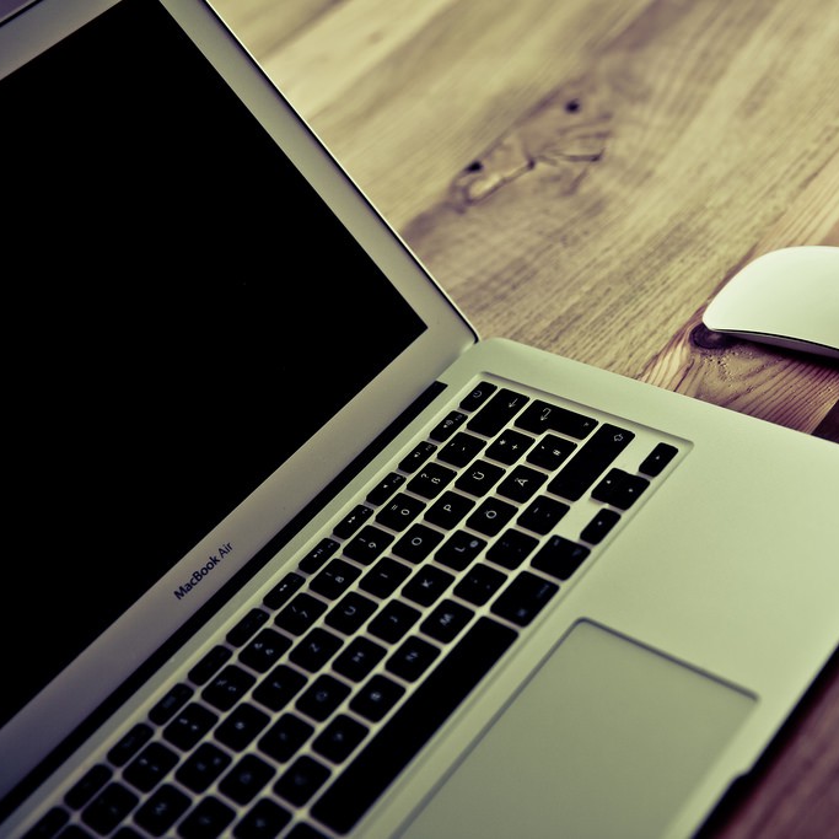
What is the Euclidean distance between the spot at x=425, y=504 and the black key at x=590, y=462, in centimeters? 6.9
How far away from the viewer does the black key at x=590, y=462 sit, in centimeters? 66.0
The spot at x=504, y=235 from the spot at x=246, y=672, distance, in centimeters? 28.6
Looking at this photo, what's the depth of the spot at x=504, y=235, in centimeters? 82.8
Give me the depth of the spot at x=81, y=396. Answer in centimeters. 63.2
Work out how far the spot at x=246, y=672 is from the camera's viewpoint. Answer in centimeters. 63.2
